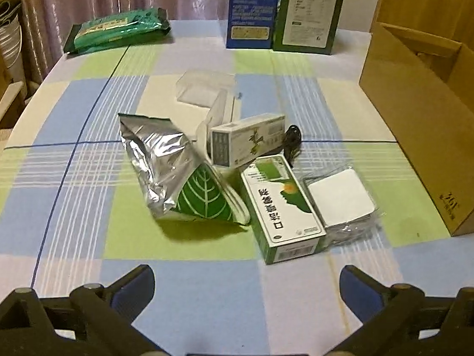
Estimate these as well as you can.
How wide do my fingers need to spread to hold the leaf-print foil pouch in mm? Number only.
71

